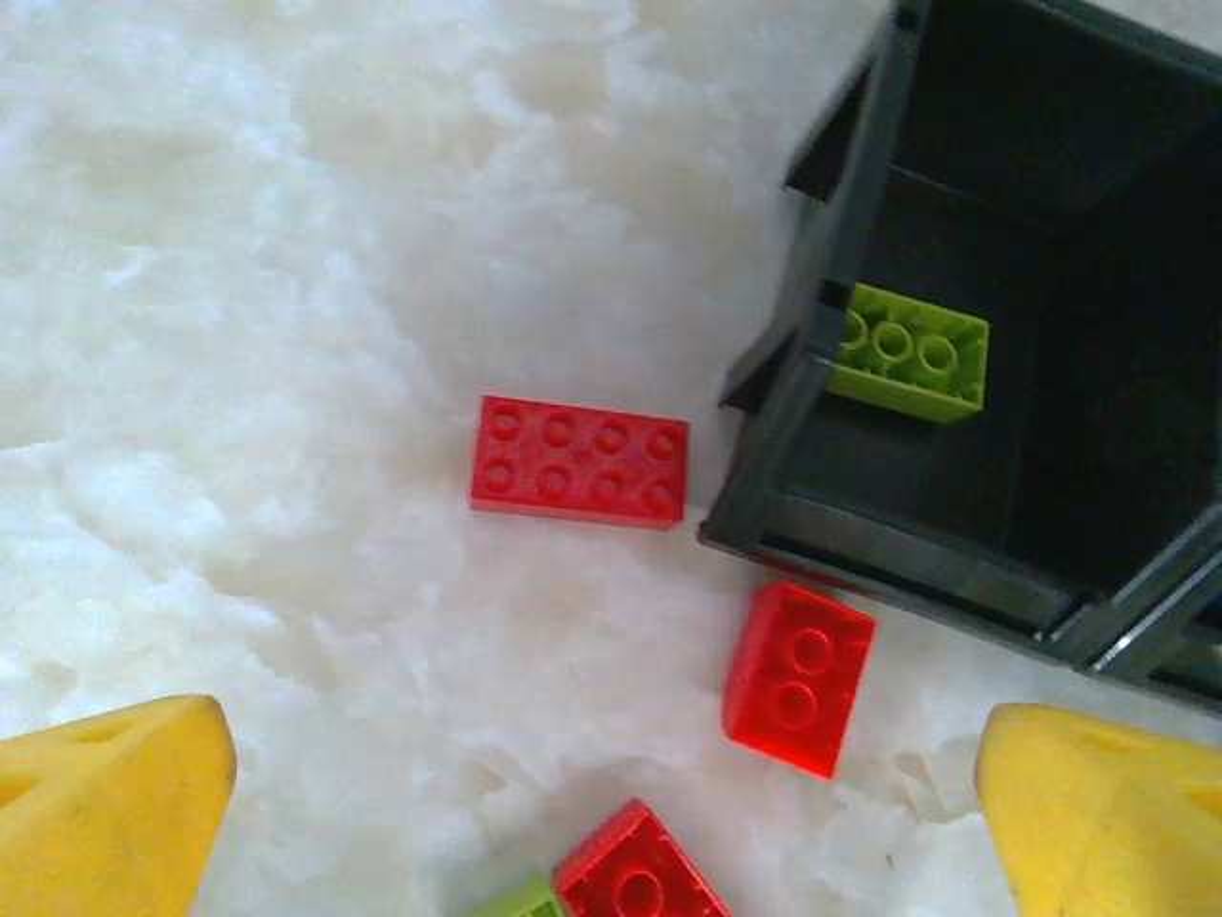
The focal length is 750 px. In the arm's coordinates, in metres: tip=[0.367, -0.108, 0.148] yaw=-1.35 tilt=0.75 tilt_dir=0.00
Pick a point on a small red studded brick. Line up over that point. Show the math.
Small red studded brick: at (548, 459)
Spot straight below the gripper: (512, 702)
Offset right in the picture ≈ 0.006 m
Offset up in the picture ≈ 0.069 m
Picture right, in the arm's axes = (cos(yaw), sin(yaw)) = (cos(-1.35), sin(-1.35)) = (0.219, -0.976)
Picture up, in the arm's axes = (-sin(yaw), cos(yaw)) = (0.976, 0.219)
Move = offset right × picture right + offset up × picture up = 0.006 × (0.219, -0.976) + 0.069 × (0.976, 0.219) = (0.069, 0.009) m
Target = tip + move = (0.367, -0.108) + (0.069, 0.009) = (0.436, -0.099) m
Distance to move = √(0.069² + 0.009²) = 0.070 m
Already lined up (within 0.02 m)? 0.070 ≥ 0.02, so no
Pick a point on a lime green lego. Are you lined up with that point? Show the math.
Lime green lego: at (913, 358)
Spot straight below the gripper: (512, 702)
Offset right in the picture ≈ 0.123 m
Offset up in the picture ≈ 0.108 m
Picture right, in the arm's axes = (cos(yaw), sin(yaw)) = (cos(-1.35), sin(-1.35)) = (0.219, -0.976)
Picture up, in the arm's axes = (-sin(yaw), cos(yaw)) = (0.976, 0.219)
Move = offset right × picture right + offset up × picture up = 0.123 × (0.219, -0.976) + 0.108 × (0.976, 0.219) = (0.132, -0.096) m
Target = tip + move = (0.367, -0.108) + (0.132, -0.096) = (0.499, -0.204) m
Distance to move = √(0.132² + (-0.096)²) = 0.163 m
Lined up (within 0.02 m)? 0.163 ≥ 0.02, so no
